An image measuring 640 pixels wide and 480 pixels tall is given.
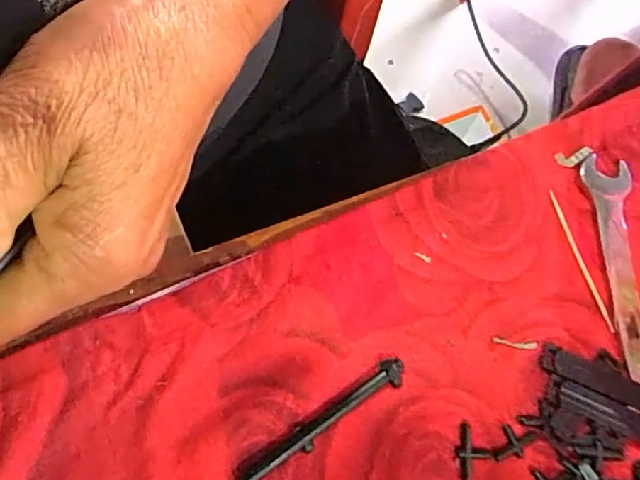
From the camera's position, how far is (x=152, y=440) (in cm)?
21.8

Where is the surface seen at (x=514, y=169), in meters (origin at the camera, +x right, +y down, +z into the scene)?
(0.089, -0.035, 0.262)

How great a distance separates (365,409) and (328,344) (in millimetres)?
29

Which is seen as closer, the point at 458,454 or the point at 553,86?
the point at 458,454

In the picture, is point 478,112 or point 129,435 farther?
point 478,112

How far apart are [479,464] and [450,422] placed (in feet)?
0.058

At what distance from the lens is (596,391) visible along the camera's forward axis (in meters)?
0.245

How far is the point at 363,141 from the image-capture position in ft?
1.139

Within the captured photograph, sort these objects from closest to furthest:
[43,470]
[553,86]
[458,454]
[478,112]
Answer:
[43,470] < [458,454] < [478,112] < [553,86]

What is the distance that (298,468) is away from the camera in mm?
226

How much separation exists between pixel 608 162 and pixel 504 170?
0.159ft

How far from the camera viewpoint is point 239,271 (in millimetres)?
232

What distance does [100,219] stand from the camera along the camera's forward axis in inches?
5.39

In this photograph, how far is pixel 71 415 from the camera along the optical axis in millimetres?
212

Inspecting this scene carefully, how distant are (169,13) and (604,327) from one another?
0.223 meters

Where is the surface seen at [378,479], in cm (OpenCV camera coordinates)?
(2.0, 9.1, 22.6)

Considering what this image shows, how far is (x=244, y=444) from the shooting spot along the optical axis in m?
0.223

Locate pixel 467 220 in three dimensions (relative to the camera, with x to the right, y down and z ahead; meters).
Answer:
(0.065, -0.010, 0.253)

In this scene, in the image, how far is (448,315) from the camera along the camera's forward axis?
0.797 ft

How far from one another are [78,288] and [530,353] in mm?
189

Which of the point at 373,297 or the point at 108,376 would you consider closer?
the point at 108,376

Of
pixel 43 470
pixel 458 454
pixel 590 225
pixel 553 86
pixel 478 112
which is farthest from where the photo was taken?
pixel 553 86

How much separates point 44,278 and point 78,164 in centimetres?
3.4
